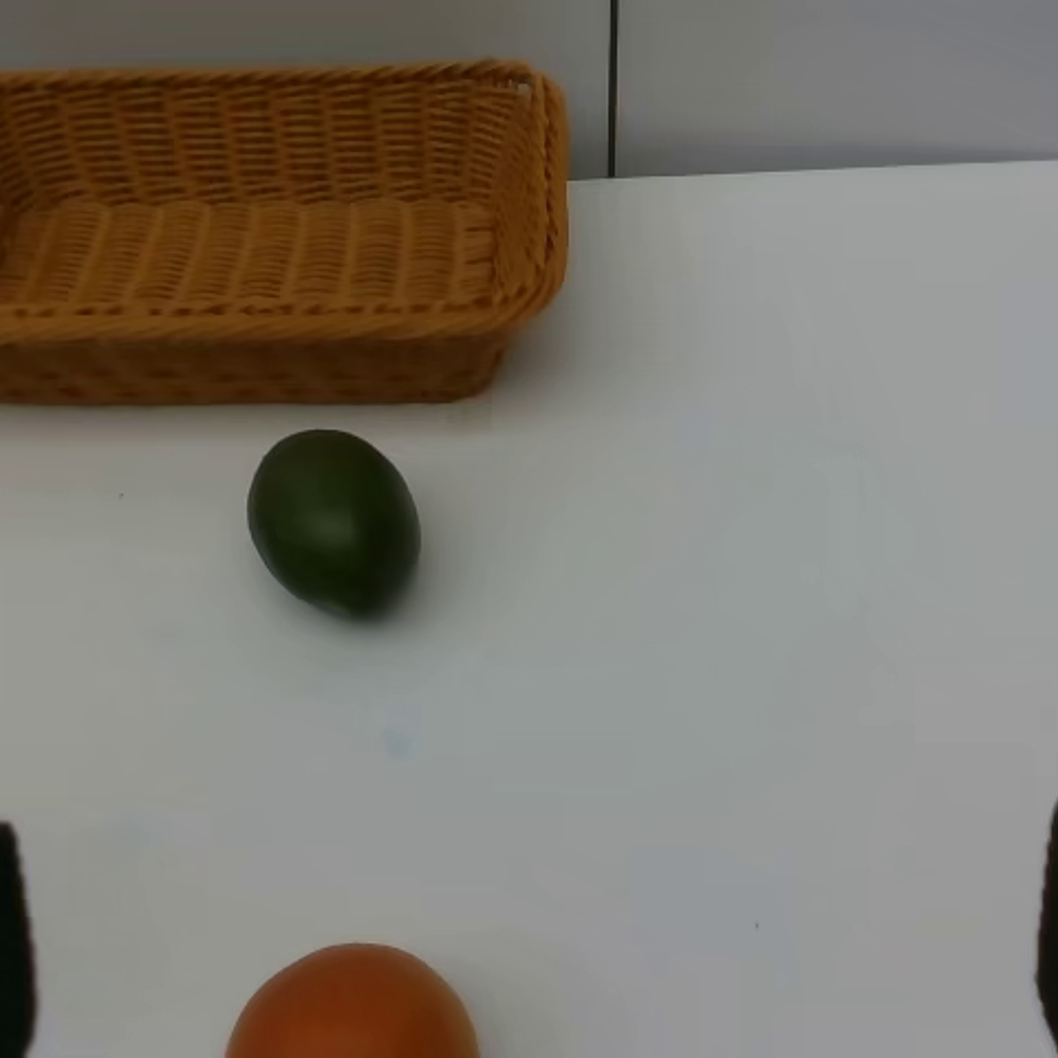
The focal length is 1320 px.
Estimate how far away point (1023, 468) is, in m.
0.536
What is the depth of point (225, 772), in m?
0.455
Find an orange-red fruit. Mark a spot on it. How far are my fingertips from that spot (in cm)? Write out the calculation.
Where the fingertips would meet: at (538, 878), depth ≈ 12.0 cm
Orange-red fruit: at (355, 1010), depth ≈ 33.5 cm
Ahead = object depth - fingertip depth = 33.5 - 12.0 = 21.5 cm
Right of the fingertips ≈ -3.7 cm
Down from the fingertips ≈ 8.8 cm
Total distance = √(ahead² + right² + down²) = √(21.5² + (-3.7)² + 8.8²) = 23.5 cm
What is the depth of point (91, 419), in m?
0.586
